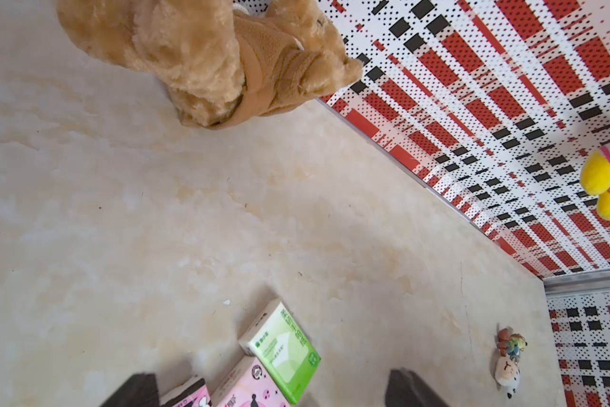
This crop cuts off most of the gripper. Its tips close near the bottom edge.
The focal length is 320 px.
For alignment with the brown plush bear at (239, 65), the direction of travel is left.
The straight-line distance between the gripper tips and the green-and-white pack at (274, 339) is 0.22 m.
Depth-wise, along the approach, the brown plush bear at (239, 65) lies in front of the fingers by 0.23 m.
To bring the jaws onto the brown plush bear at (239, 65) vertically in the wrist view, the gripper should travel 0.06 m up.
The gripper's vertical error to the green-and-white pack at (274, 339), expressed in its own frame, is 0.16 m down.
